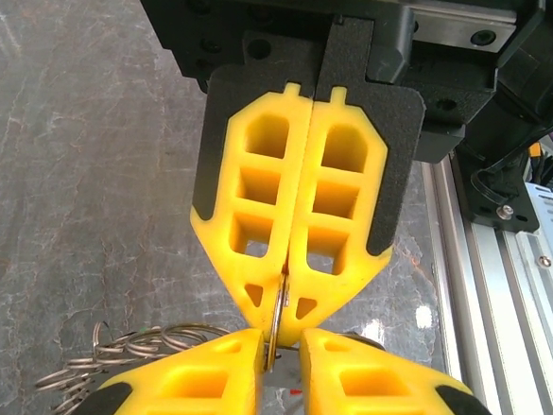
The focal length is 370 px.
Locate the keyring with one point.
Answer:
[275, 319]

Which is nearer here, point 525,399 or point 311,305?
point 311,305

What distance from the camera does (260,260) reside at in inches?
3.60

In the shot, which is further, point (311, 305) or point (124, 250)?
point (124, 250)

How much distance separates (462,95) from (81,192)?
0.261 metres

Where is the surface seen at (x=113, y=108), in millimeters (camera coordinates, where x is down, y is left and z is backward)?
(-90, 148, -336)

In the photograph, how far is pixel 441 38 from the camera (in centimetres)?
10.0

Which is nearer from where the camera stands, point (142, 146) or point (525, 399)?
point (525, 399)

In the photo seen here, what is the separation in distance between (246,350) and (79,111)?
0.322 meters

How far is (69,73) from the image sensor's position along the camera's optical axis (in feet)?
1.164

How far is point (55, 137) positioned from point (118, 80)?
0.301 feet

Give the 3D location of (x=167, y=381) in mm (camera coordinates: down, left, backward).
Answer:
(32, 20, -68)

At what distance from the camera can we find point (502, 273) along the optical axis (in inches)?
11.86

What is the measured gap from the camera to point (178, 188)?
0.965 ft

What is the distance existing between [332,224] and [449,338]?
0.711ft

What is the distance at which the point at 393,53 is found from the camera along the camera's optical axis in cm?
8.6

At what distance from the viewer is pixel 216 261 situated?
0.304ft

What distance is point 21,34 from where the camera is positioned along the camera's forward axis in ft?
1.242
